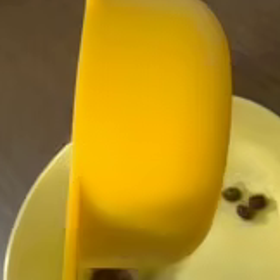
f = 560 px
In camera coordinates, the small yellow scoop located at (154,125) has a depth of 10.2 cm.
The spot at (206,161) sits 10.5 cm from the camera.
Measured from the camera, the pale yellow bowl located at (256,272) is 21.4 cm away.
Of the spot at (202,168) and the spot at (44,111), the one sitting further away is the spot at (44,111).
The distance of the small yellow scoop located at (154,125) from the pale yellow bowl located at (256,272) is about 12.9 cm.
The spot at (71,227) appears at a camera distance of 9.9 cm.
The spot at (139,261) lies at a distance from the spot at (71,227) of about 1.9 cm.
